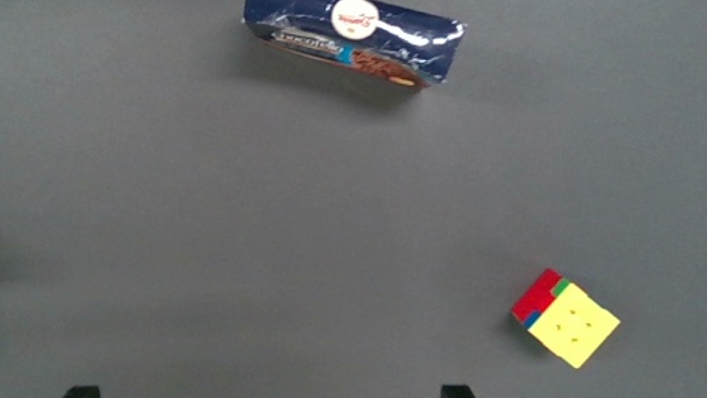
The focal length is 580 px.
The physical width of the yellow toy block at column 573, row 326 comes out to 2.1 inches.
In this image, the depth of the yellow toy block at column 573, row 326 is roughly 19.6 inches.
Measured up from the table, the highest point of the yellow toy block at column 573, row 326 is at 2.3 inches.
